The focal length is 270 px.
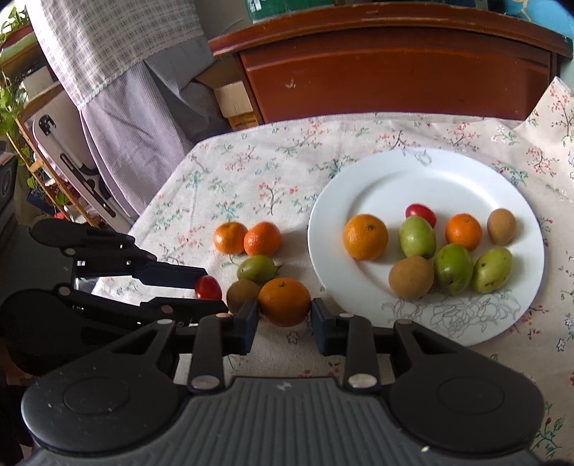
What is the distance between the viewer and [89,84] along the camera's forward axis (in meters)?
0.385

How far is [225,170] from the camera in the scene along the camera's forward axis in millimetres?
353

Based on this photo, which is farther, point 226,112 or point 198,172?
point 226,112

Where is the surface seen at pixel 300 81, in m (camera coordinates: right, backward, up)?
(0.022, -0.310, 0.214)

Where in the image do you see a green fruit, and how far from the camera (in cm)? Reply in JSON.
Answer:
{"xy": [255, 269], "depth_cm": 20.1}

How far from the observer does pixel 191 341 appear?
3.40 inches

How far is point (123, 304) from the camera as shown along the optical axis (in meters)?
0.124

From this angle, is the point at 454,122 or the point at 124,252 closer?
the point at 124,252

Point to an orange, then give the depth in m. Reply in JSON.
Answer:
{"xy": [284, 302], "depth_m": 0.136}

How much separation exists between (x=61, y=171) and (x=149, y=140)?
1.124ft

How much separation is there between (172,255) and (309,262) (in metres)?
0.150

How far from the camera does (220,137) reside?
0.407 m

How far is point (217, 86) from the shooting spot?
506mm

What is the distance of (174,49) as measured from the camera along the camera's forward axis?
42.9 cm

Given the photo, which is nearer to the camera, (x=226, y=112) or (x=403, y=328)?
(x=403, y=328)

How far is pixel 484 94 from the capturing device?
0.227m

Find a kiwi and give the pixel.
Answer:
(243, 295)

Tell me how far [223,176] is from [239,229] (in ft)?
0.454

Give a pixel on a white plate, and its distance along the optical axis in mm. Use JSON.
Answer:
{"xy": [413, 179], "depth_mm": 232}

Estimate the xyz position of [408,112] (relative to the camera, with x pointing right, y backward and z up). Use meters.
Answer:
(0.166, -0.297, 0.172)

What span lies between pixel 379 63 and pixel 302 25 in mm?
102
